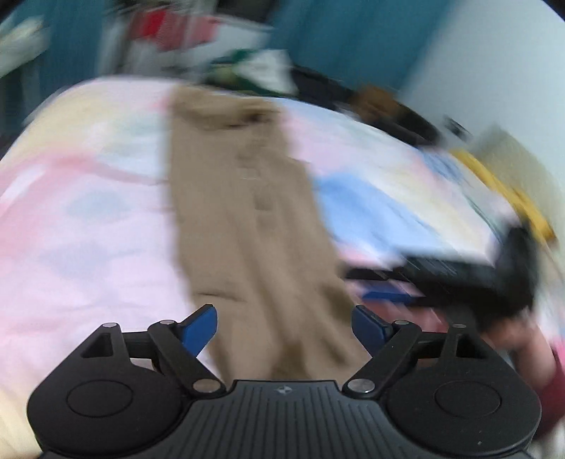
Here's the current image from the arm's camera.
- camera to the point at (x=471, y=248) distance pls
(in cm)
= 60.3
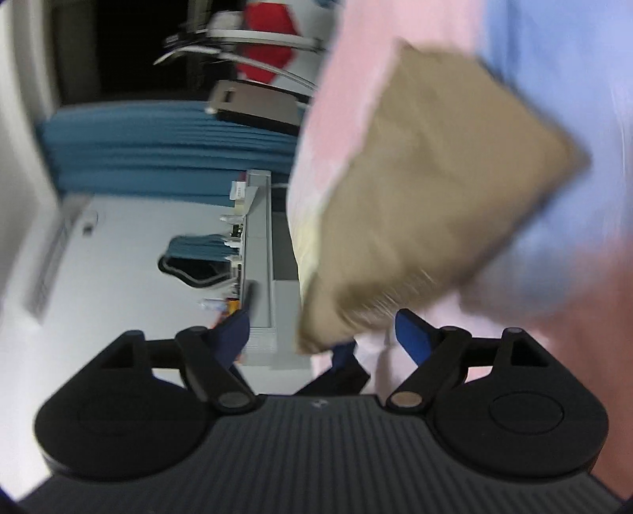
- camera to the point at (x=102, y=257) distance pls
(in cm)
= 165.6
